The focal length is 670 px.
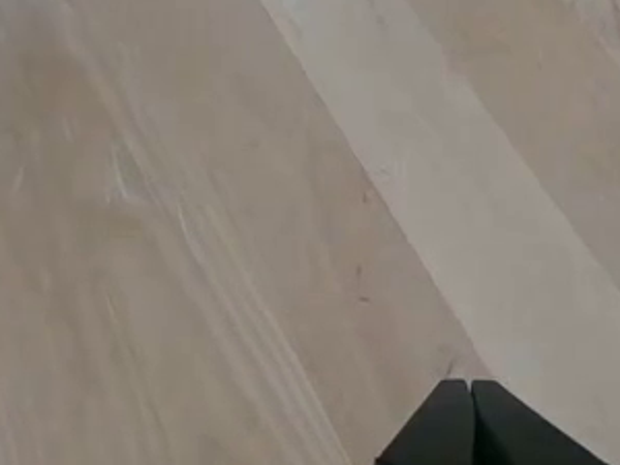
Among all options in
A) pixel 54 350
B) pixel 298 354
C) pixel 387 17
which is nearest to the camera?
pixel 298 354

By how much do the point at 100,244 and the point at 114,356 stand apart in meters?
0.041

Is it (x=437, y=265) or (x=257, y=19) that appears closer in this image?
(x=437, y=265)

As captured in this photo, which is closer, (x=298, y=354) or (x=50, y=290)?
(x=298, y=354)

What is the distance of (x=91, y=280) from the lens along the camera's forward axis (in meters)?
0.236

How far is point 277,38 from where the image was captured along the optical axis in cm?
26.3

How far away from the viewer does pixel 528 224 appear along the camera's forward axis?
20.7 cm

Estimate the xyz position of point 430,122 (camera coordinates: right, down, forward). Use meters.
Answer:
(0.042, -0.038, 0.232)

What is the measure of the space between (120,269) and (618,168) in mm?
168

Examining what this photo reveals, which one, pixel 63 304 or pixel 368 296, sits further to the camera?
pixel 63 304

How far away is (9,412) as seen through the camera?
0.222 m

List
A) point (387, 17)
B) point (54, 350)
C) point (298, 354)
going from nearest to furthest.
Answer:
point (298, 354), point (54, 350), point (387, 17)

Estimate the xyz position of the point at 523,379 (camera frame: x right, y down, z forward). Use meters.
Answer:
(0.063, 0.043, 0.187)

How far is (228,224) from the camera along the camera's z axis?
233mm

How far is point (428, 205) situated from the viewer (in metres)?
0.218

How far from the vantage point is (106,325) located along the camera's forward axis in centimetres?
22.7

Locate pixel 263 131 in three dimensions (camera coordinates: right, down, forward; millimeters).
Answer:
(-15, -35, 246)

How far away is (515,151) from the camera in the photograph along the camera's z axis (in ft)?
0.719

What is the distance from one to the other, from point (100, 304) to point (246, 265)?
5.0cm

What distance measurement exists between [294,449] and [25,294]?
0.358 ft

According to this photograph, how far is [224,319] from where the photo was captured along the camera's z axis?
0.218 metres

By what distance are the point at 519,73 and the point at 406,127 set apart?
4.5 cm

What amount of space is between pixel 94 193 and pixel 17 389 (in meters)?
0.071
